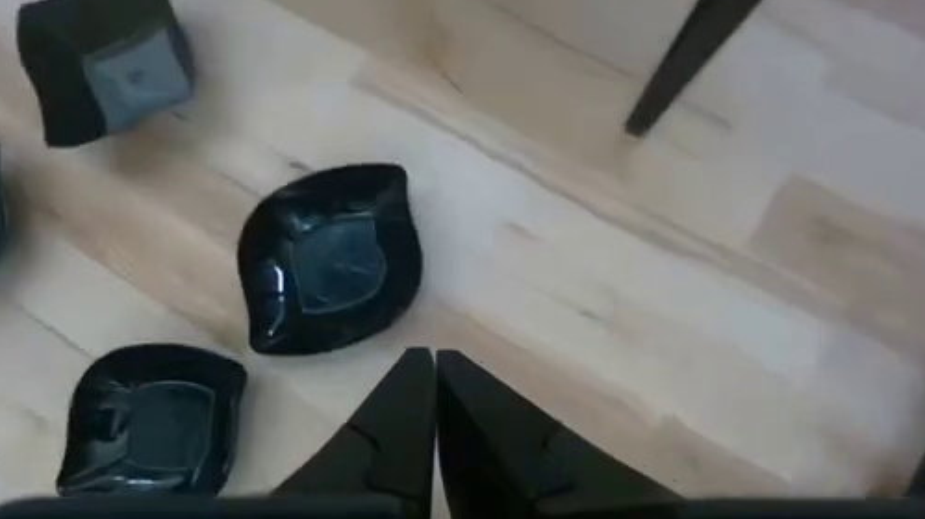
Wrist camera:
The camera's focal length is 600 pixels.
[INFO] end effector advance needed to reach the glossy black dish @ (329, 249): 7 inches
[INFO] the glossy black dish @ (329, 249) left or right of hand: left
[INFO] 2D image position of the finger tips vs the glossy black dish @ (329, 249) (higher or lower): lower
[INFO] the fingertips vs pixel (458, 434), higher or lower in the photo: higher
